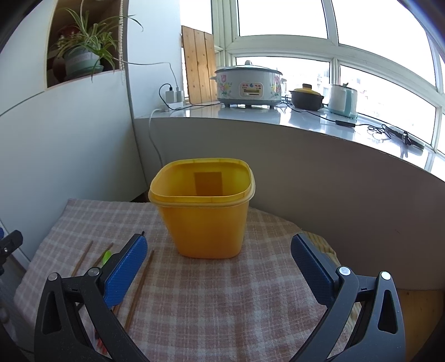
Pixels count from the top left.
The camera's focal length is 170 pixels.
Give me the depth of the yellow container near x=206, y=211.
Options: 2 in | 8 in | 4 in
8 in

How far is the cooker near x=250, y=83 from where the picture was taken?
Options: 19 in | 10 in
19 in

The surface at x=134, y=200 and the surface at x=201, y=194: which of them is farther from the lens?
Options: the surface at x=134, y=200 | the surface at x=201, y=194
the surface at x=134, y=200

